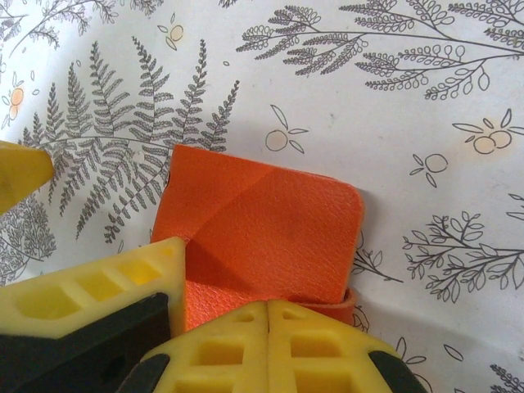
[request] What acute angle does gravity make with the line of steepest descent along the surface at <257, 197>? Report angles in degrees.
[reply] About 85°.
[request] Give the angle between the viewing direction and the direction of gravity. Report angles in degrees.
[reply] About 27°.
